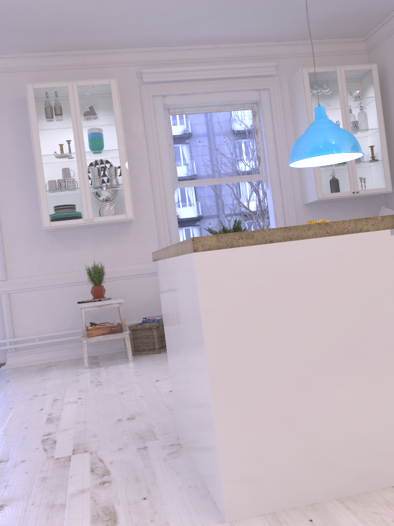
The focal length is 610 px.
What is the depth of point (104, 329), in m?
5.18
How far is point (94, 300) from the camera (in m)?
5.45
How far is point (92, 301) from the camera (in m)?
5.45
